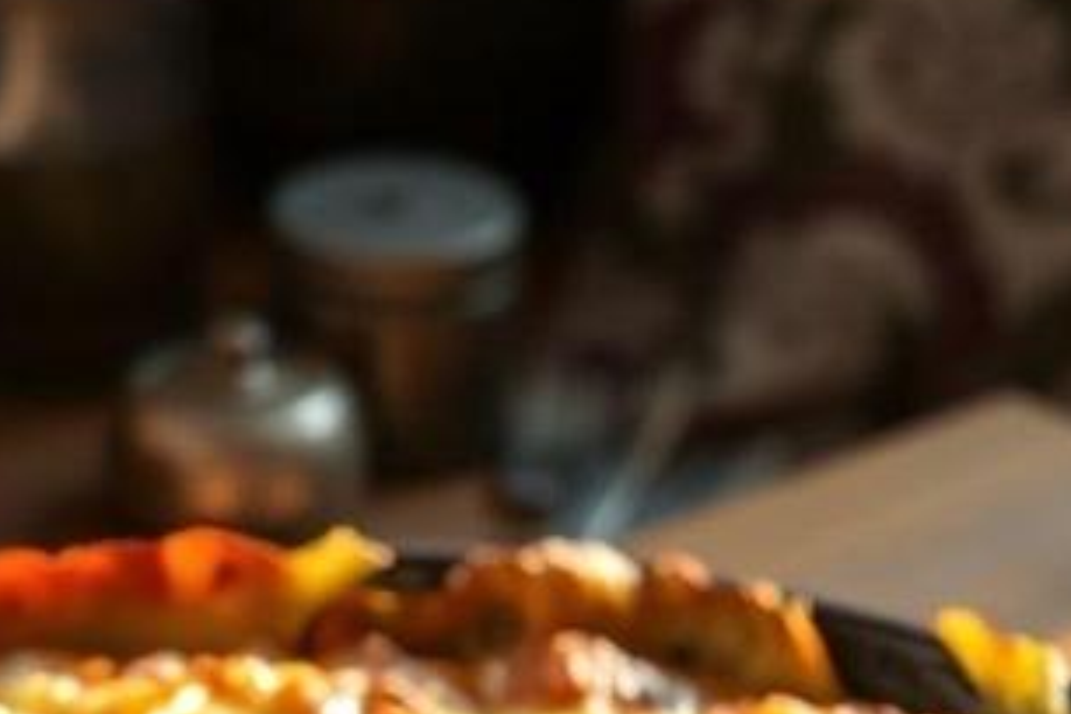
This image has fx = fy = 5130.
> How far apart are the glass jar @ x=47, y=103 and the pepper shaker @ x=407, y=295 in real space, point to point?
10.2 centimetres
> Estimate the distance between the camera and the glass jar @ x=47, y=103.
113.1 centimetres
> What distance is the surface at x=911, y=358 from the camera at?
124.0 centimetres
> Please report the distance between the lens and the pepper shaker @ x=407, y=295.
108.6 centimetres
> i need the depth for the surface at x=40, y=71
113.1 centimetres
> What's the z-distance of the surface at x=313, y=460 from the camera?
103.4 centimetres
